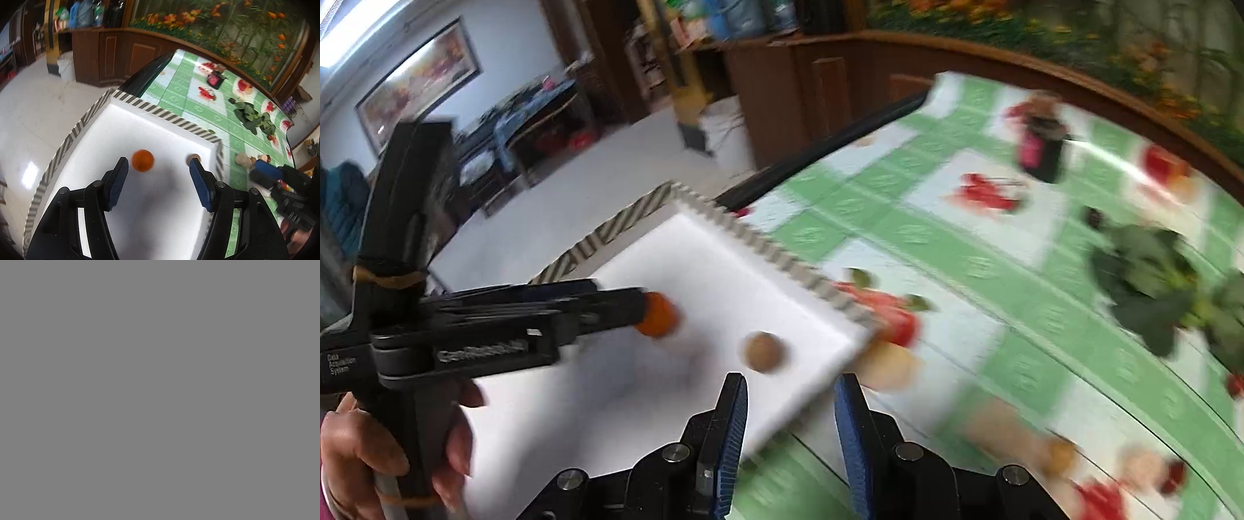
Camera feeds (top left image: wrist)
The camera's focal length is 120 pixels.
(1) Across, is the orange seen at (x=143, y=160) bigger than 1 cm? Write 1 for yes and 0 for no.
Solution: 1
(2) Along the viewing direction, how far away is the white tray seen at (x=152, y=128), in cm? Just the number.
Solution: 21.7
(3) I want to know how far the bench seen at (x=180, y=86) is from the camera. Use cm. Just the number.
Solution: 34.5
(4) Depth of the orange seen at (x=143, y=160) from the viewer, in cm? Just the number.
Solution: 15.6
